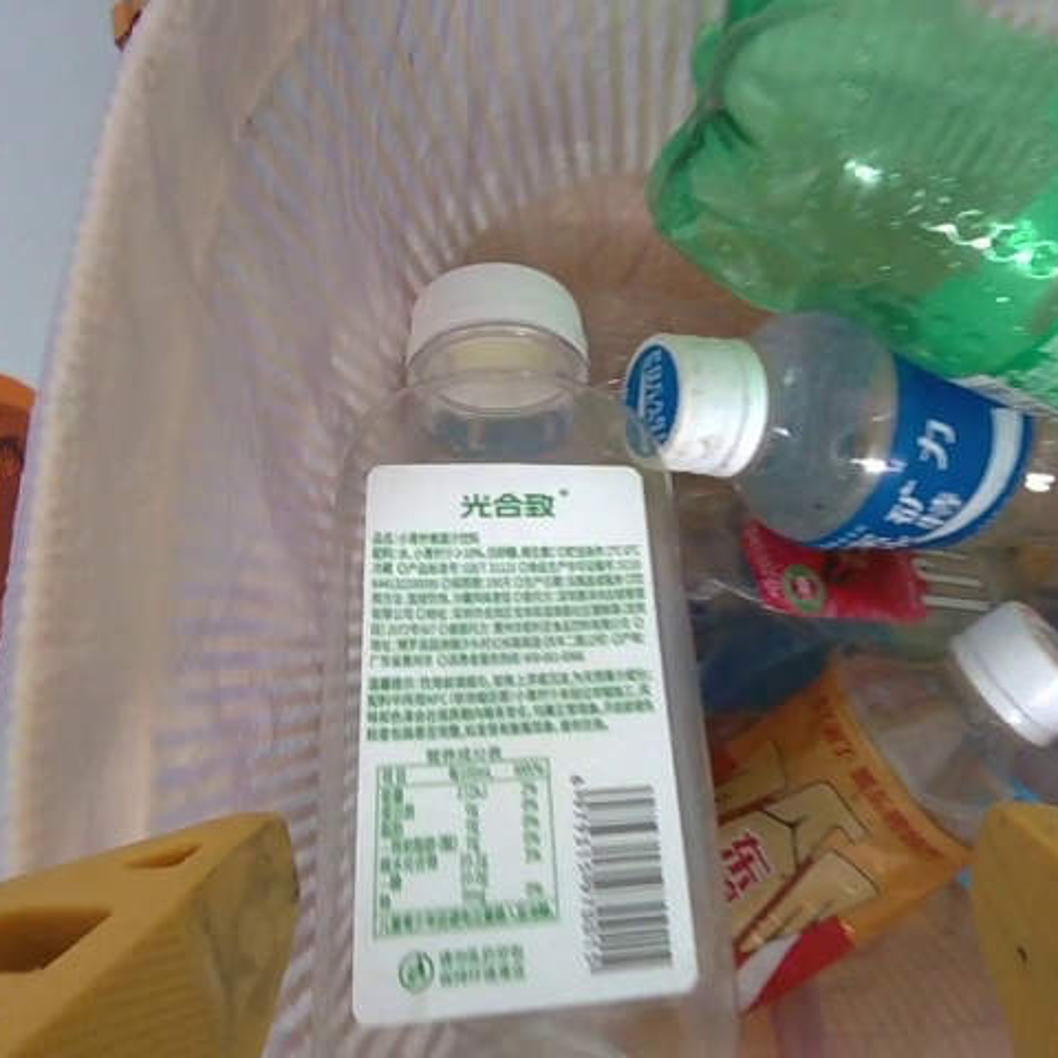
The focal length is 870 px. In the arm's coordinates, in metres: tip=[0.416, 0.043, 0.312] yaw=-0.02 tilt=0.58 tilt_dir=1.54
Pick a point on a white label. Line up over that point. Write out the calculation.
White label: at (516, 728)
Going straight down, the gripper lands at: (631, 777)
Error right in the picture ≈ -0.019 m
Error up in the picture ≈ 0.009 m
Picture right, in the arm's axes = (cos(yaw), sin(yaw)) = (cos(-0.02), sin(-0.02)) = (1.000, -0.020)
Picture up, in the arm's axes = (-sin(yaw), cos(yaw)) = (0.020, 1.000)
Move = error right * picture right + error up * picture up = -0.019 * (1.000, -0.020) + 0.009 * (0.020, 1.000) = (-0.019, 0.009) m
Target = tip + move = (0.416, 0.043) + (-0.019, 0.009) = (0.397, 0.052) m
Distance to move = sqrt((-0.019)^2 + 0.009^2) = 0.021 m
Lined up already (within 0.02 m)? 0.021 >= 0.02, so no
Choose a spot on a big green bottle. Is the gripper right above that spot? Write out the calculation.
Big green bottle: at (1001, 210)
Going straight down, the gripper lands at: (631, 777)
Error right in the picture ≈ 0.061 m
Error up in the picture ≈ 0.091 m
Picture right, in the arm's axes = (cos(yaw), sin(yaw)) = (cos(-0.02), sin(-0.02)) = (1.000, -0.020)
Picture up, in the arm's axes = (-sin(yaw), cos(yaw)) = (0.020, 1.000)
Move = error right * picture right + error up * picture up = 0.061 * (1.000, -0.020) + 0.091 * (0.020, 1.000) = (0.063, 0.090) m
Target = tip + move = (0.416, 0.043) + (0.063, 0.090) = (0.479, 0.133) m
Distance to move = sqrt(0.063^2 + 0.090^2) = 0.110 m
Lined up (within 0.02 m)? 0.110 >= 0.02, so no
